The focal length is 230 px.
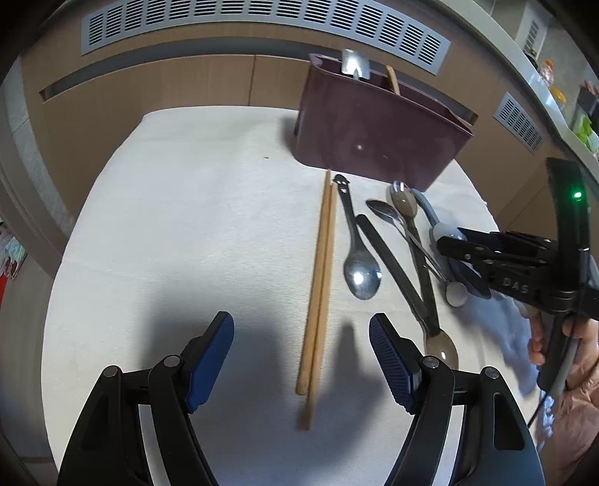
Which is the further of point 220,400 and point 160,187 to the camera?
point 160,187

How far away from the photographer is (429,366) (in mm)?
67

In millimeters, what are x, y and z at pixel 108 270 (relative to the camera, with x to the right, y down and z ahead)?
(-141, 13, 126)

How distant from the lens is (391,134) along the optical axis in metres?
0.190

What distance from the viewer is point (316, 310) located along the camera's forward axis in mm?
145

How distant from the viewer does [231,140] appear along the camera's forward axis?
0.231m

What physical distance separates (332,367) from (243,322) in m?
0.060

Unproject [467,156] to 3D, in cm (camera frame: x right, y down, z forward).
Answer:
(39.0, -22.5, 39.9)

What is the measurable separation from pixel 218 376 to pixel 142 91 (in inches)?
15.64

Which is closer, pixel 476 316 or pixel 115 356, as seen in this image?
pixel 115 356

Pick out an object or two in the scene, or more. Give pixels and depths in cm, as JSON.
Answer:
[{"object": "black utensil", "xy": [393, 261], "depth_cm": 18.1}, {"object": "metal spoon", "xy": [357, 261], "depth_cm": 17.2}, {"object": "maroon utensil holder", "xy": [378, 138], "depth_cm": 19.4}, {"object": "table", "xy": [168, 232], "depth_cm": 15.4}]

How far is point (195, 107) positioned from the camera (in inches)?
10.80

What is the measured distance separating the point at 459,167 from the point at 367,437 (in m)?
0.443

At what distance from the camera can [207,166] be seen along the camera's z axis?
201 mm

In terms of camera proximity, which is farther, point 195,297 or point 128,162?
point 128,162

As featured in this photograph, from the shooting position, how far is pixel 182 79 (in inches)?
9.29

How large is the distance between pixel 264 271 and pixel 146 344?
9.3cm

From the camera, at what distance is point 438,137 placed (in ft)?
0.601
